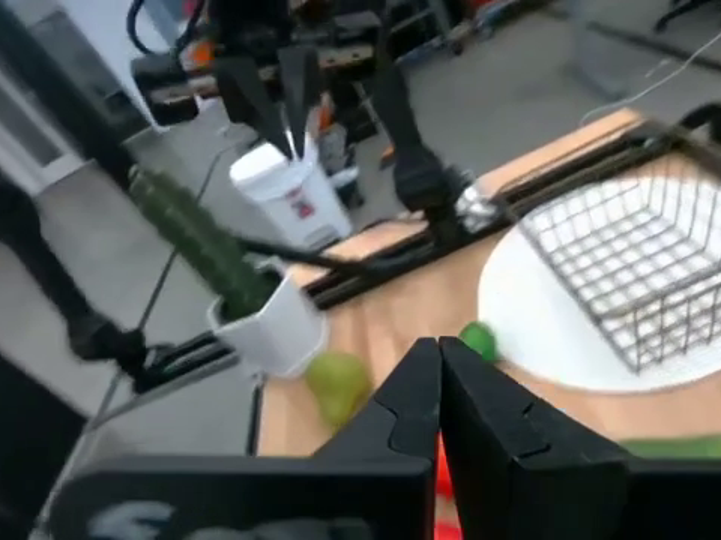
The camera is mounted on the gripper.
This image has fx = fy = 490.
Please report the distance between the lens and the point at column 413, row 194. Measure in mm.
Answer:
719 mm
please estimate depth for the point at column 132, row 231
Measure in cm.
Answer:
435.0 cm
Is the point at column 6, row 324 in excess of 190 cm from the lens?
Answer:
yep
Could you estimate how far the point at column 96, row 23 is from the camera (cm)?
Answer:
500.0 cm
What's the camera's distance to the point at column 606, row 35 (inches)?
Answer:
123.9 in
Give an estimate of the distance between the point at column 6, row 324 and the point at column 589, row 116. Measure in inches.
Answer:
173.5 in
